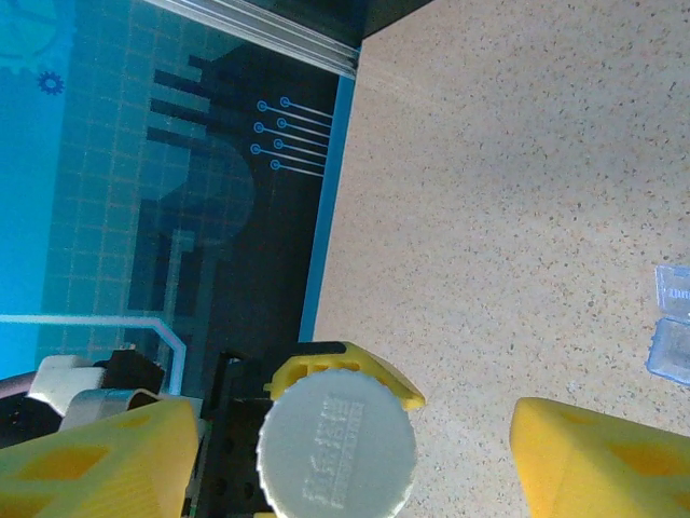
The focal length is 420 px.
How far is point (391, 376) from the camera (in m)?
0.172
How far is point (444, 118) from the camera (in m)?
0.514
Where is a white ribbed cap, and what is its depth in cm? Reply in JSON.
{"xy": [336, 450], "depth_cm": 10.9}
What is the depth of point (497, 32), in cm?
45.6
